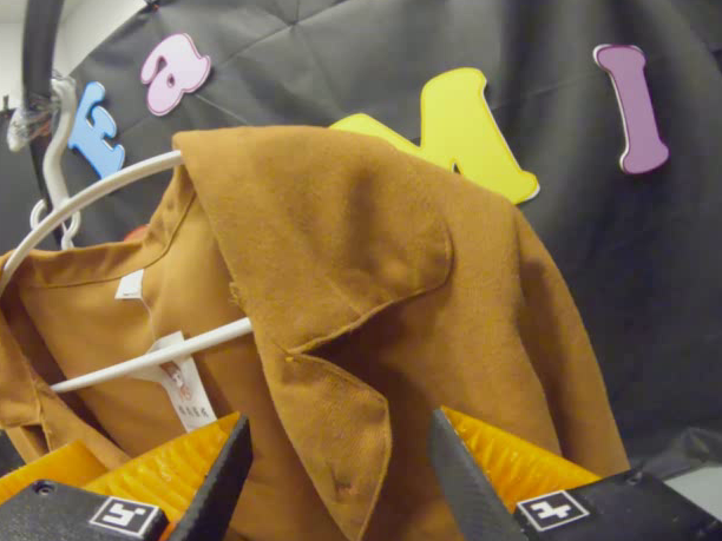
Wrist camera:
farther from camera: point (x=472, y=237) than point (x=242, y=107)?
No
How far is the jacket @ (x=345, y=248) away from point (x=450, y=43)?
72.2 centimetres
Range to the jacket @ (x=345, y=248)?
13.1 centimetres
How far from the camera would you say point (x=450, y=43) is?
61.6 centimetres
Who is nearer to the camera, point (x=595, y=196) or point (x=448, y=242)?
Point (x=448, y=242)
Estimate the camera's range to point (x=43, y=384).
14.8 centimetres
